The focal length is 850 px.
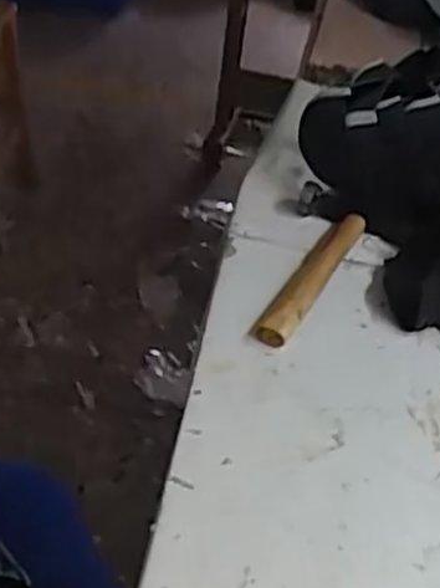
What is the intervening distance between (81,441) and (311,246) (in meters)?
0.864

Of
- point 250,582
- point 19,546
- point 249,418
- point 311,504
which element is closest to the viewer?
point 250,582

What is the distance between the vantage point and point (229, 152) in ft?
8.364

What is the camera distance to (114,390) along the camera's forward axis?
1697 millimetres

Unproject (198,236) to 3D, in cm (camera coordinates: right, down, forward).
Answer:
(-5.2, -14.0, 216.5)

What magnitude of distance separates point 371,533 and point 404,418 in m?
0.122

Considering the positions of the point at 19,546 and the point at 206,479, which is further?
the point at 19,546

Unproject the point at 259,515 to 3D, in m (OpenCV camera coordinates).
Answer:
(0.026, 0.150, 0.565)

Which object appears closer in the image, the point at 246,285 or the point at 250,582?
the point at 250,582

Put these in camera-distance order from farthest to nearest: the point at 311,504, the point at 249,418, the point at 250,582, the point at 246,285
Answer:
the point at 246,285
the point at 249,418
the point at 311,504
the point at 250,582

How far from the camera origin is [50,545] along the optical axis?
1.151 m

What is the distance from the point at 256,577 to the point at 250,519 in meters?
0.047

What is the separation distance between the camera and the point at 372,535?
0.561 metres

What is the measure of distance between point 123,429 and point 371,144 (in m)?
0.878

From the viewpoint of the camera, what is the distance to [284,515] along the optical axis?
0.567 metres

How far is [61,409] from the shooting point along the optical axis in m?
1.601

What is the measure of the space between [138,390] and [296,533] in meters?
1.167

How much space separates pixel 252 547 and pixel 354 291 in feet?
1.061

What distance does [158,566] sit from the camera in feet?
1.717

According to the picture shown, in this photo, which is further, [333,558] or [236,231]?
[236,231]

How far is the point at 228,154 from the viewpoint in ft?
8.327

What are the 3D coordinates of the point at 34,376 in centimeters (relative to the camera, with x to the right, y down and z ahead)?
(-35.3, 15.9, 165.4)

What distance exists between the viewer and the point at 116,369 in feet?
5.699
